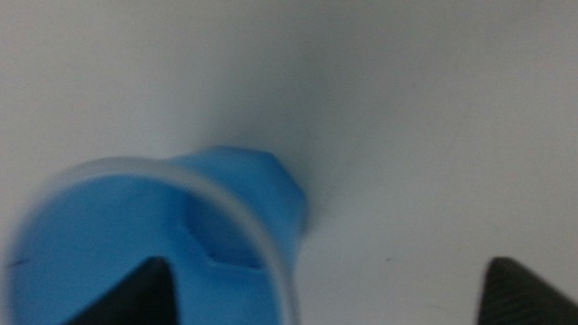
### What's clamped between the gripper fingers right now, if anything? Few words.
Nothing, fingers are open

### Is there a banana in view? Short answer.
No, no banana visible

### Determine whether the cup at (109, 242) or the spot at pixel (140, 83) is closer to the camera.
cup at (109, 242)

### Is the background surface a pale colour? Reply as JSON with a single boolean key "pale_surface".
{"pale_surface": true}

